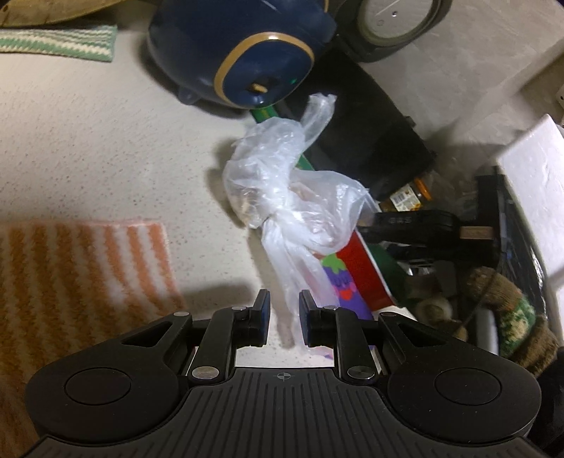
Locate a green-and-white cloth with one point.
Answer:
(60, 42)

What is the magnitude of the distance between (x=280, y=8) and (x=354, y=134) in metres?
0.22

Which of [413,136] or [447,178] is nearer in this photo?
[413,136]

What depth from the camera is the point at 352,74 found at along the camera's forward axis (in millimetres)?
342

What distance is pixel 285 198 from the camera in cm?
21.6

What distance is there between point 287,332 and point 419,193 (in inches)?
18.20

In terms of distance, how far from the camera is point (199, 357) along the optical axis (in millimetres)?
67

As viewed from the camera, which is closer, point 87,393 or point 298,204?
point 87,393

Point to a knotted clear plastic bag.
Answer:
(282, 197)

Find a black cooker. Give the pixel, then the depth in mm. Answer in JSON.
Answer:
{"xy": [366, 134], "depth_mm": 354}

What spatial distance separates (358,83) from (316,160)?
5.54 inches

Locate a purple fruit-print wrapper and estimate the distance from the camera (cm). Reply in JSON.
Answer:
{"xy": [338, 281], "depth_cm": 24.4}

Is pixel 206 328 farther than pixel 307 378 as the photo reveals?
Yes

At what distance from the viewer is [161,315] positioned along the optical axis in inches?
5.54

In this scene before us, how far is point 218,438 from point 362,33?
604 millimetres

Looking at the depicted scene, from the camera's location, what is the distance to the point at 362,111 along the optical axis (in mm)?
348

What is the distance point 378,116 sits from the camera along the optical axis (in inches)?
13.31

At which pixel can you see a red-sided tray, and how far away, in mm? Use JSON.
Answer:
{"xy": [363, 267], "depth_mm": 259}

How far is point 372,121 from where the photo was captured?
345mm

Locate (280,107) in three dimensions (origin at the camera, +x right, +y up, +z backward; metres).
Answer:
(-0.004, 0.220, -0.431)

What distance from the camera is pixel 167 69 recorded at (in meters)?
0.23

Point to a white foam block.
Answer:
(528, 165)

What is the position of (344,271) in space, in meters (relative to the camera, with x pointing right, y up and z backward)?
(0.062, -0.039, -0.260)
